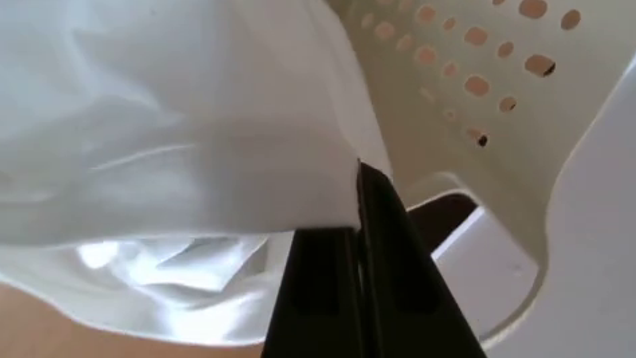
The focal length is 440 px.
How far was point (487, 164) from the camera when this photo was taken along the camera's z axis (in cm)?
33.3

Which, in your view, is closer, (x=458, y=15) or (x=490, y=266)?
(x=458, y=15)

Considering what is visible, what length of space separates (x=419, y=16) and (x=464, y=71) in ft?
0.276

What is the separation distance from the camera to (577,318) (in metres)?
0.558

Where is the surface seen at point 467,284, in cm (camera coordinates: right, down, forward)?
(23.4, 16.5, 66.9)

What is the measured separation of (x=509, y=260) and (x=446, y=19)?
1.320 feet

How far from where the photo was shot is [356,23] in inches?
18.67

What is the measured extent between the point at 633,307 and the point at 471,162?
14.64 inches

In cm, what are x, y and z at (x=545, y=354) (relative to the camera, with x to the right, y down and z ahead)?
(30.1, 23.2, 56.1)

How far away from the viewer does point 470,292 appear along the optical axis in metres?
0.659

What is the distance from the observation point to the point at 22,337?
0.601 metres

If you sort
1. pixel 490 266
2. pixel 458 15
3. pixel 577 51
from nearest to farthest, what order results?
pixel 577 51 → pixel 458 15 → pixel 490 266

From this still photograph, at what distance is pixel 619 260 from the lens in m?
0.558

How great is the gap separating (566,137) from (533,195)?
0.047 m

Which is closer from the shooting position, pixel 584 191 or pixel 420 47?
pixel 420 47

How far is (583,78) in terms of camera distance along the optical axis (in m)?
0.311

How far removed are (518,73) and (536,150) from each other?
2.62 inches

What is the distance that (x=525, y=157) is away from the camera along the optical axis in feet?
1.060

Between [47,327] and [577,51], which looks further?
[47,327]

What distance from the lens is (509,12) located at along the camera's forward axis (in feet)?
1.173

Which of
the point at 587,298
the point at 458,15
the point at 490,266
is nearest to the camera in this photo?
the point at 458,15

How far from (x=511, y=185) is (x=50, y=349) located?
67.4cm

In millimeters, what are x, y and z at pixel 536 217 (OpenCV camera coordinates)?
(151, 27, 298)
